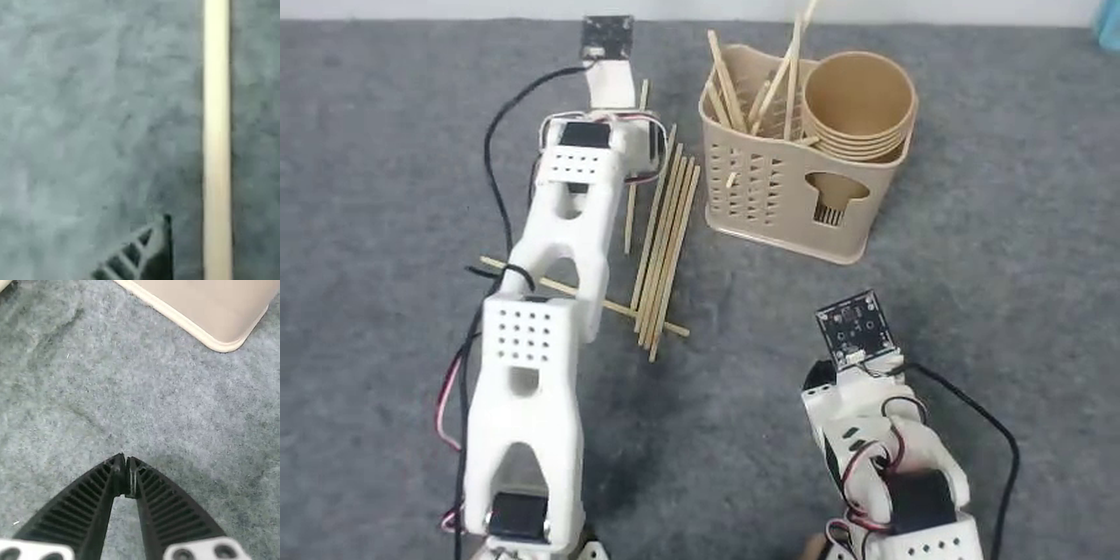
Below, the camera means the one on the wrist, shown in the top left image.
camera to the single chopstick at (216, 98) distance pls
About 14.0 cm.
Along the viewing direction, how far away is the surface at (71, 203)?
About 14.0 cm.
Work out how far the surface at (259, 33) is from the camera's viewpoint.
About 14.2 cm.
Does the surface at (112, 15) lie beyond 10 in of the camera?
Nope.
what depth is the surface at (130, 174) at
About 14.0 cm.
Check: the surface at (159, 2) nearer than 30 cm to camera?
Yep.
